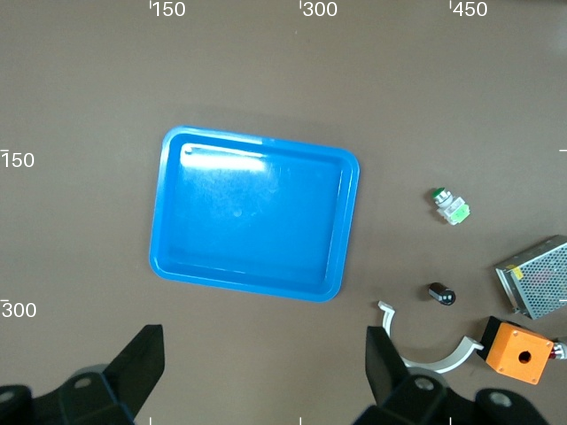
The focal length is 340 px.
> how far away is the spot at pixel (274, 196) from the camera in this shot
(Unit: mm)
603 mm
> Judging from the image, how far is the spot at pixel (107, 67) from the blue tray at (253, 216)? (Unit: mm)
360 mm
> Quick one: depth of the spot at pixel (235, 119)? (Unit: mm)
593 mm
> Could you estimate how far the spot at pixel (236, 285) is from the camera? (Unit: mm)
591 mm
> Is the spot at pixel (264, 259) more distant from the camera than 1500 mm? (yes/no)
No
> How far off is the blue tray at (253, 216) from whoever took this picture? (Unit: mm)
606 mm
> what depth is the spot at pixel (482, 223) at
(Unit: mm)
605 mm
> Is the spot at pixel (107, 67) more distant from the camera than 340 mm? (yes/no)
Yes
